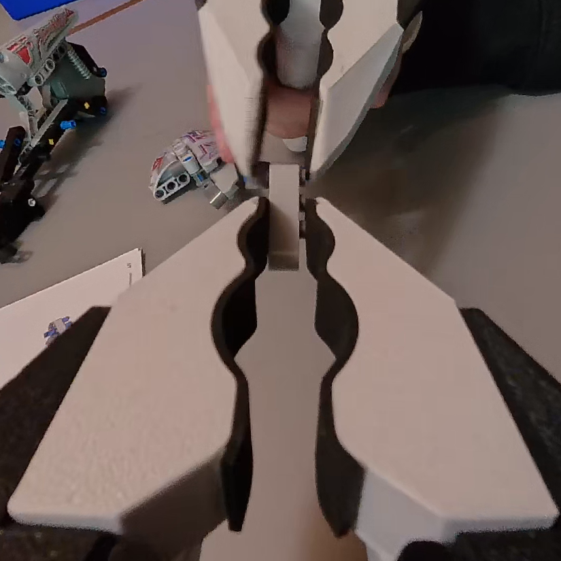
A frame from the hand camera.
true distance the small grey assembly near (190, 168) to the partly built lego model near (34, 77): 14cm
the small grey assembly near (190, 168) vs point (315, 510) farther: The small grey assembly near (190, 168)
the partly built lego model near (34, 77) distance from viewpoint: 35cm
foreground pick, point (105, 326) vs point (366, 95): Point (105, 326)
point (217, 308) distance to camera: 10cm
